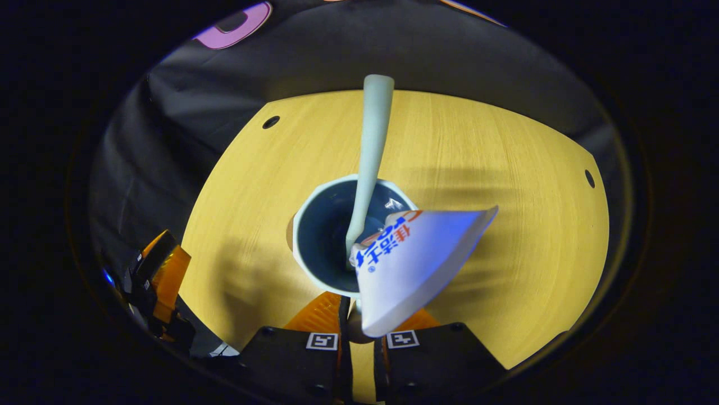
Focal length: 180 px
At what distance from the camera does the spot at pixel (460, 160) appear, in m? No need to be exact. Roughly 0.24 m from the viewpoint.
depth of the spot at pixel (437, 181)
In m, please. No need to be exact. 0.24 m.
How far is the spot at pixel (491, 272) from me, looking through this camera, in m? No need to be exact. Depth: 0.17 m.
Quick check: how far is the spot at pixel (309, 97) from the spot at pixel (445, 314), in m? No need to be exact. approx 0.61 m
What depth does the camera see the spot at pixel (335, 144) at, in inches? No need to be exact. Around 12 in.
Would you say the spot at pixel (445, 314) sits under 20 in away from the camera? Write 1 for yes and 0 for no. 1
